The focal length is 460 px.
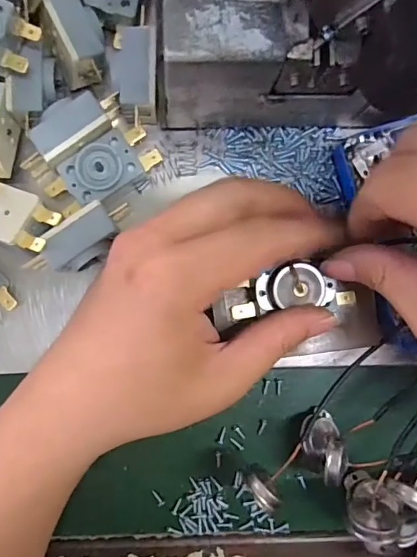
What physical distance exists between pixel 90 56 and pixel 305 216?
127 mm

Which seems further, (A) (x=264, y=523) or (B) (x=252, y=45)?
(A) (x=264, y=523)

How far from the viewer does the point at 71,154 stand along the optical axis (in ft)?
0.731

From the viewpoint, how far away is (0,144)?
0.212 m

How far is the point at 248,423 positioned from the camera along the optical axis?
0.877ft

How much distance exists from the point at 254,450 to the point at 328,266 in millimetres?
126

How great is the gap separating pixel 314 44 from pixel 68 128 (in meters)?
0.115

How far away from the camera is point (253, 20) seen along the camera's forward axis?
0.560 ft

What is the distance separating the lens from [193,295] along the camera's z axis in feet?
0.555

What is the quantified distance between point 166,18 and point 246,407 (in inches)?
7.84

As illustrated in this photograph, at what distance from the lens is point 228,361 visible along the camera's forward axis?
191 mm

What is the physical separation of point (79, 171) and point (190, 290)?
97mm

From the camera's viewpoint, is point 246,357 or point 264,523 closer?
point 246,357

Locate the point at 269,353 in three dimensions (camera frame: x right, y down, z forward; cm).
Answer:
(2.6, 3.3, 19.9)

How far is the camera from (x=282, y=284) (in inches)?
8.05

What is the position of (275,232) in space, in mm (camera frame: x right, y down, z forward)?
(27, -18, 187)

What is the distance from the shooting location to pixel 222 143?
0.246m

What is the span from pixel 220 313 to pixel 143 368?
5.7 cm

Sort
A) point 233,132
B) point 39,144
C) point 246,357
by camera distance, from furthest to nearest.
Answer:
point 233,132, point 39,144, point 246,357

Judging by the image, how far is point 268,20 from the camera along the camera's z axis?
17.1cm

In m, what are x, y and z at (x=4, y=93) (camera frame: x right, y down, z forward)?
(-0.095, -0.086, 0.213)

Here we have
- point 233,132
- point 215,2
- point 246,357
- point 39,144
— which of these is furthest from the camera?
point 233,132

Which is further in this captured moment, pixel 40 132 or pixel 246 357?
pixel 40 132
